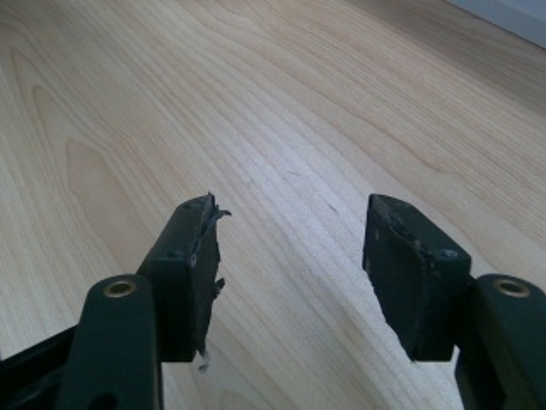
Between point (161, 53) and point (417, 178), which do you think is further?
point (161, 53)

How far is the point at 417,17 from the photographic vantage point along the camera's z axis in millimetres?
211

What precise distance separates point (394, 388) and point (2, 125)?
25.2cm

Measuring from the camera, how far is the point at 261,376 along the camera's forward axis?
14.0cm

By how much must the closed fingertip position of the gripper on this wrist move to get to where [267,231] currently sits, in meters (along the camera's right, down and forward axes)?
(-0.008, 0.005, 0.053)

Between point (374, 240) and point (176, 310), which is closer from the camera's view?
point (176, 310)

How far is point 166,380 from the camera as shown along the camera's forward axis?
0.143 metres

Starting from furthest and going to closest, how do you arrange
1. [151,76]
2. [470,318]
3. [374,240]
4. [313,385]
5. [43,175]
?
1. [151,76]
2. [43,175]
3. [313,385]
4. [374,240]
5. [470,318]

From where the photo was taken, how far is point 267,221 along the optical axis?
168mm

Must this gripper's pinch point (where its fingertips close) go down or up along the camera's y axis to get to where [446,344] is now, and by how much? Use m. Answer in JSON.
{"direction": "down", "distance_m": 0.022}

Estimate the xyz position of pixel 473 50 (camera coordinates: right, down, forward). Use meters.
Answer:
(0.104, -0.081, 0.195)

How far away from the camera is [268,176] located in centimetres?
17.8

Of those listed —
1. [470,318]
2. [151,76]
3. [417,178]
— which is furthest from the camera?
[151,76]

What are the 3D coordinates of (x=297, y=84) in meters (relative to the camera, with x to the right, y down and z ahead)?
(0.013, -0.065, 0.201)

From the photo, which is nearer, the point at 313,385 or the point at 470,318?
the point at 470,318

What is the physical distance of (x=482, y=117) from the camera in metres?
0.177

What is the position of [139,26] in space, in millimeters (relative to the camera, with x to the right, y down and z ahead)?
(-89, -119, 242)

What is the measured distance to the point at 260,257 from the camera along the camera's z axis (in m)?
0.161

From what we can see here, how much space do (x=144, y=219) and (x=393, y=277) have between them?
5.04 inches

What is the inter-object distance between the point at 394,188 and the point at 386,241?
0.084 metres

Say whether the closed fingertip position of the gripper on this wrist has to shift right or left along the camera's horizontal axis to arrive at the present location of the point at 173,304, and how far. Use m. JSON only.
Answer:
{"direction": "left", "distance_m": 0.025}

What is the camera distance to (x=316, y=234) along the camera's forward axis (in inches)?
6.37

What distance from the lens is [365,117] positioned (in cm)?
18.6

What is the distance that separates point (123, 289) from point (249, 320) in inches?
3.42

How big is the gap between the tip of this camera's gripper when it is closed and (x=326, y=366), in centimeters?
6.1

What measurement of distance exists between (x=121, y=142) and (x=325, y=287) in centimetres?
13.3

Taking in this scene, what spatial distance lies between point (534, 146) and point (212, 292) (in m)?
0.160
